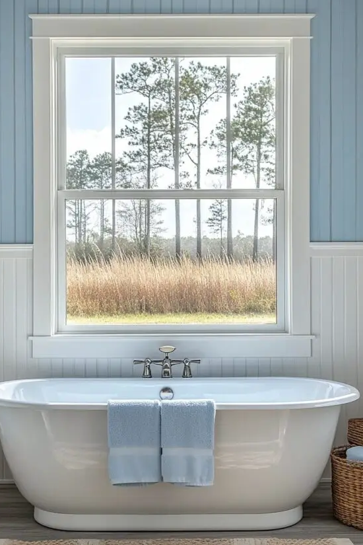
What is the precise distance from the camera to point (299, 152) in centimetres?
338

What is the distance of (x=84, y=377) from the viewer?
11.0 feet

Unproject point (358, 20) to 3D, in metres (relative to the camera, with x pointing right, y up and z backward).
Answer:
(0.98, 1.39, -3.40)

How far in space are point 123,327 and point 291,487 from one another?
51.0 inches

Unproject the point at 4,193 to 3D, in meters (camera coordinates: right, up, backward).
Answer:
(-0.98, 0.44, -3.38)

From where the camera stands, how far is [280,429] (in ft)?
8.57

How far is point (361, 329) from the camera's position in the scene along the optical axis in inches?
134

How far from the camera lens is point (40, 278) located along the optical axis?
11.0ft

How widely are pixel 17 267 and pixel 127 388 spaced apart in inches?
36.1

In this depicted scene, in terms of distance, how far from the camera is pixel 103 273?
3495 millimetres

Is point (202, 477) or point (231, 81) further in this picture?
point (231, 81)

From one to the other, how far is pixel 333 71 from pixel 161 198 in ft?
3.88

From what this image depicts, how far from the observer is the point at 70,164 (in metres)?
3.51

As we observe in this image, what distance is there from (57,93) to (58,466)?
2.04 m

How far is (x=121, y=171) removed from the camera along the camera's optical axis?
3.51 metres

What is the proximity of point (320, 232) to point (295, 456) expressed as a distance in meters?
1.31

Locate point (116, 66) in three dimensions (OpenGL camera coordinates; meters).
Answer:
(-0.37, 1.18, -3.51)

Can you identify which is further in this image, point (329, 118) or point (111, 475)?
point (329, 118)

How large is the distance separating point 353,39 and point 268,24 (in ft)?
1.58

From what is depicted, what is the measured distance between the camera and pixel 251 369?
338cm
